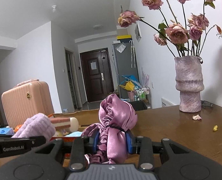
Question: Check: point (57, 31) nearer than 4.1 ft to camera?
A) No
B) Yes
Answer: A)

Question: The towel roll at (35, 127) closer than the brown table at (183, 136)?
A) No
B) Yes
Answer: B)

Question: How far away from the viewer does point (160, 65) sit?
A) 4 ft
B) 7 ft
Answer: A)

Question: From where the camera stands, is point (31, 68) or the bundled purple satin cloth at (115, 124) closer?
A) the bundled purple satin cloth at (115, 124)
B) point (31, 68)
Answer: A)

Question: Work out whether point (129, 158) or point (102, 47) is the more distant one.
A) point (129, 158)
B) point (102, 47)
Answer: B)

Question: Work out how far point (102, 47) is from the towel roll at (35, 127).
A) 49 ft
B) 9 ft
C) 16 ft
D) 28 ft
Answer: C)

